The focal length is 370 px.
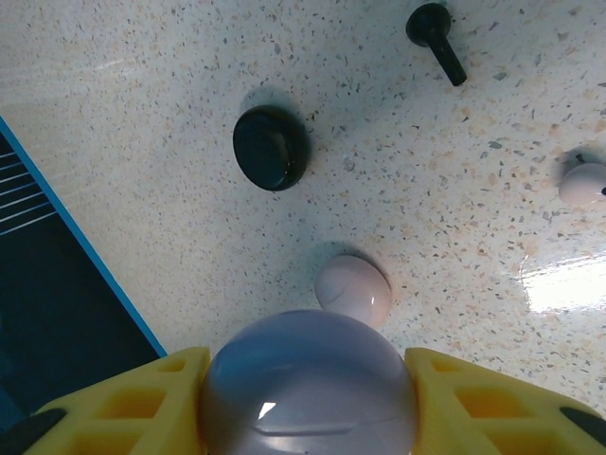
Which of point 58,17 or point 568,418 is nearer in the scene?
point 568,418

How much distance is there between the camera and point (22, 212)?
1.838 ft

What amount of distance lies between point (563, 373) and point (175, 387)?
0.19 metres

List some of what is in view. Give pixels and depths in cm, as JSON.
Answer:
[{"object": "pink case", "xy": [353, 289], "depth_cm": 21.3}, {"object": "black case", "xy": [271, 147], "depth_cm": 20.2}]

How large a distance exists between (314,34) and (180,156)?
159 mm

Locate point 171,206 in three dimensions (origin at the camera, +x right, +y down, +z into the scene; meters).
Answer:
(-0.120, -0.023, 0.336)

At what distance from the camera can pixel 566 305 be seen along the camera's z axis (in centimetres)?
16.3

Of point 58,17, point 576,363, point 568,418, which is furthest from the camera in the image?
point 58,17

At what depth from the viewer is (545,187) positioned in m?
0.15

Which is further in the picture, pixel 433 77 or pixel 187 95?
pixel 187 95

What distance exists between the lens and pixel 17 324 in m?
0.51

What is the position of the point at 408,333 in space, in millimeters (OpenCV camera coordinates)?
(64, 63, 228)

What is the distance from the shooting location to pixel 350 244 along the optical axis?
0.22 metres

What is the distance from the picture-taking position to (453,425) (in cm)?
6.1

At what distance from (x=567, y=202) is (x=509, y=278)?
4.8cm

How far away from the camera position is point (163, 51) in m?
0.25

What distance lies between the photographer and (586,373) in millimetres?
171

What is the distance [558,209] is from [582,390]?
94mm
